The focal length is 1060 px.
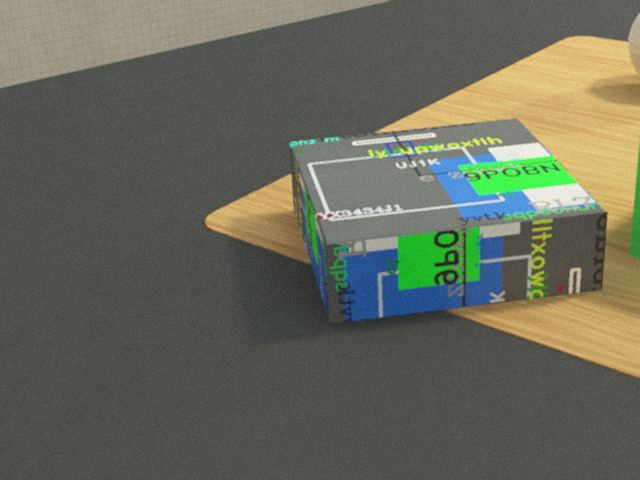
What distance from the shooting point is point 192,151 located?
67.9cm

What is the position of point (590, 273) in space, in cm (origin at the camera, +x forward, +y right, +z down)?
(48.3, 12.4, 1.5)

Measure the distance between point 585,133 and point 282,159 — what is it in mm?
192

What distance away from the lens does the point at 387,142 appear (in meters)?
0.559

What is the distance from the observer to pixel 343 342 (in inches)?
18.18

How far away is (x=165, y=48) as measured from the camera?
3.118m

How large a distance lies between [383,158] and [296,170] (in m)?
0.045

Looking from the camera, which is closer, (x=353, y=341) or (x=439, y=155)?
(x=353, y=341)

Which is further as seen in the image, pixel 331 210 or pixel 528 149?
pixel 528 149

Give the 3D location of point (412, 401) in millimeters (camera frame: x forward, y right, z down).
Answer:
(419, 37, 64)

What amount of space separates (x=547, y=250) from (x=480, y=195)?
0.041 m

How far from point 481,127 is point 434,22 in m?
0.380

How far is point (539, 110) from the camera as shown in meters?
0.710

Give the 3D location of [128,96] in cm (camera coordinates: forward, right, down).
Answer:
(78.8, -14.3, -10.7)

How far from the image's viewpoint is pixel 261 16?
10.676 ft

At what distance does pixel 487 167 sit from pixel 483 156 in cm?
1.5

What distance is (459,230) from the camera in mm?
463

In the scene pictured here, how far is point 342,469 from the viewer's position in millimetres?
384

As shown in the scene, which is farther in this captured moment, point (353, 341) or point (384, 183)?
point (384, 183)

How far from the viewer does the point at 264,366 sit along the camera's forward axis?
17.64 inches

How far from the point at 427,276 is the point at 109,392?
0.147m
